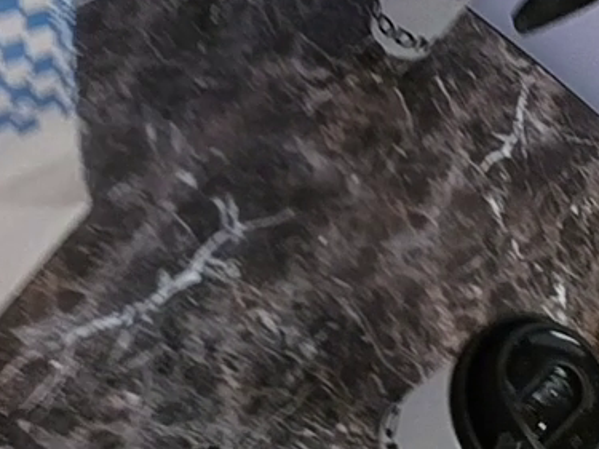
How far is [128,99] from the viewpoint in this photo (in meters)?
0.379

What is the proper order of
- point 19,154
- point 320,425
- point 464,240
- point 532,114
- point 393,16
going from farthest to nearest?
1. point 532,114
2. point 393,16
3. point 464,240
4. point 320,425
5. point 19,154

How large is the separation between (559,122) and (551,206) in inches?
4.66

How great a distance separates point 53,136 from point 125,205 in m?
0.100

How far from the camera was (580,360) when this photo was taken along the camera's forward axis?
0.739ft

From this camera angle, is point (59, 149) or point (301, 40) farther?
point (301, 40)

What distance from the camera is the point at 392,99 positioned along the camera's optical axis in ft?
1.491

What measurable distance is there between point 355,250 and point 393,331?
0.062m

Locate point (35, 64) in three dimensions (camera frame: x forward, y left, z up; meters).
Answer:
(0.203, 0.110, 0.064)

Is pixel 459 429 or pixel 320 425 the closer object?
pixel 459 429

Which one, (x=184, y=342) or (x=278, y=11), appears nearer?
(x=184, y=342)

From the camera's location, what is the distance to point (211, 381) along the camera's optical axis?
1.003 feet

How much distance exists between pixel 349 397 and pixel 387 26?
1.048ft

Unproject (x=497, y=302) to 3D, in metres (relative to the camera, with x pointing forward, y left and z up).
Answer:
(0.384, -0.145, -0.059)

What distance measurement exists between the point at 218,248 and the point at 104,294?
0.256 ft

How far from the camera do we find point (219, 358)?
1.026ft

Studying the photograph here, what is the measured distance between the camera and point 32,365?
0.279 m

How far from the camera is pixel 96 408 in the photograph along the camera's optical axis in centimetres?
27.9

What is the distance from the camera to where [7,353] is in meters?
0.277

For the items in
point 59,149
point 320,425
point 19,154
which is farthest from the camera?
point 320,425

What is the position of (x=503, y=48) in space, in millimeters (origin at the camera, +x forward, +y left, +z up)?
(546, -221, 190)

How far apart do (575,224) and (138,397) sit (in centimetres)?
38.4

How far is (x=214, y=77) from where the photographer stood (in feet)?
1.352
